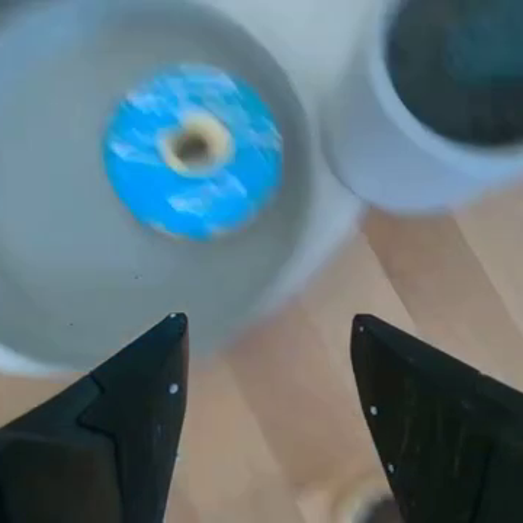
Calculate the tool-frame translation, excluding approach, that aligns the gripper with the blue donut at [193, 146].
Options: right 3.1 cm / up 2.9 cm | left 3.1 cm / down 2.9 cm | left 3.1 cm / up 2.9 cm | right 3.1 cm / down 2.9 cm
left 3.1 cm / up 2.9 cm
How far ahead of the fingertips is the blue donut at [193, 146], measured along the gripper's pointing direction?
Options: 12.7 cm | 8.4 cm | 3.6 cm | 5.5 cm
12.7 cm
